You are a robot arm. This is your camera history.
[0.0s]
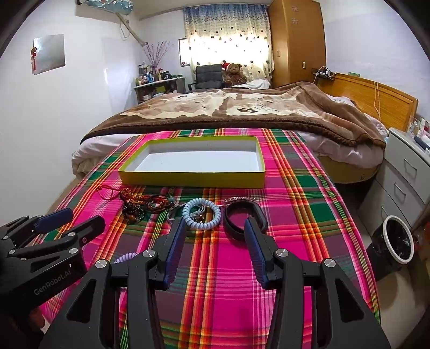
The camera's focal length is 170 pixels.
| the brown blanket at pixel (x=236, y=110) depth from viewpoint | 37.3 in |
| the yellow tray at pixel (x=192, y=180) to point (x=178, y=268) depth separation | 4.2 in |
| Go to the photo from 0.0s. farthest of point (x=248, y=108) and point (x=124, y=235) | point (x=248, y=108) |
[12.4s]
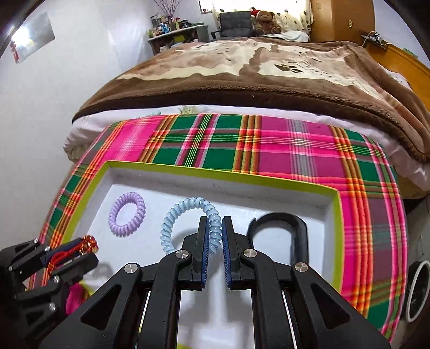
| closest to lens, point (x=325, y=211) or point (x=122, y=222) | point (x=325, y=211) |
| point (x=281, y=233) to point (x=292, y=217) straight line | 0.7 in |
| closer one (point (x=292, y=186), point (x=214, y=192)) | point (x=292, y=186) |
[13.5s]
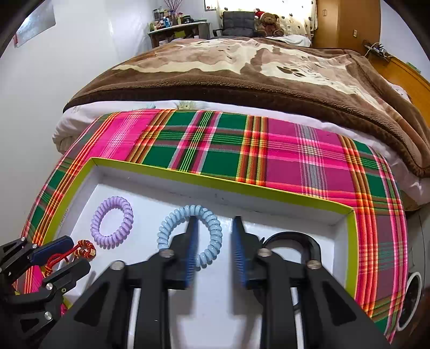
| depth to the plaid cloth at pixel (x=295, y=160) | 6.6 in |
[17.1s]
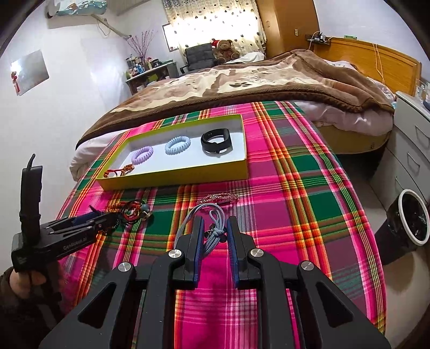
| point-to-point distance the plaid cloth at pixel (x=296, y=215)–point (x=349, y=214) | 2.8 in |
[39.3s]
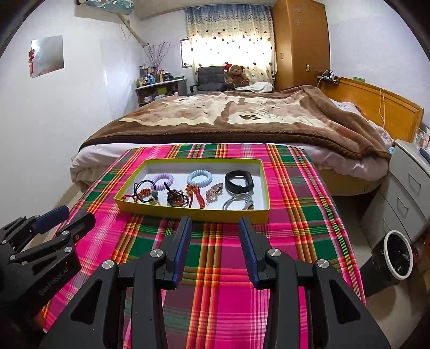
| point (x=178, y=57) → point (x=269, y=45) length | 58.4 in |
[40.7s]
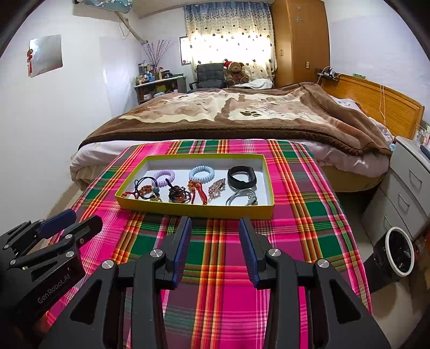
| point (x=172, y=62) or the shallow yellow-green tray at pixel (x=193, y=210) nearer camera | the shallow yellow-green tray at pixel (x=193, y=210) |
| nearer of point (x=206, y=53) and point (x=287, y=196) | point (x=287, y=196) |
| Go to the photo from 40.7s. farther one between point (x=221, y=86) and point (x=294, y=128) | point (x=221, y=86) |
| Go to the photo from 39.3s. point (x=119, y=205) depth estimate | 10.9 in |
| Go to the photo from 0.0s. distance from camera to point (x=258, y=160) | 12.7 in |
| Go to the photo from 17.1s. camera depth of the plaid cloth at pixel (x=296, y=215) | 6.6 in |
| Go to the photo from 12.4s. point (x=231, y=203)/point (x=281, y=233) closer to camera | point (x=281, y=233) |
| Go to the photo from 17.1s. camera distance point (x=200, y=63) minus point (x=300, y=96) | 60.5 in |
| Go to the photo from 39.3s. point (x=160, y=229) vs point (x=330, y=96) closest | point (x=160, y=229) |
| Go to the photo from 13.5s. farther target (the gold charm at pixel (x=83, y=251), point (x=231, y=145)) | point (x=231, y=145) |
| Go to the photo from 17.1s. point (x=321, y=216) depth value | 6.1 in |
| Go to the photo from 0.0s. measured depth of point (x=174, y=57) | 84.6 in |
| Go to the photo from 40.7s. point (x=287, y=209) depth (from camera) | 10.1 in |
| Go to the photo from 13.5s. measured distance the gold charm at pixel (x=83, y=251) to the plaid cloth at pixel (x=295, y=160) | 9.7 in |
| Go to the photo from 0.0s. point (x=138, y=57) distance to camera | 79.1 in |
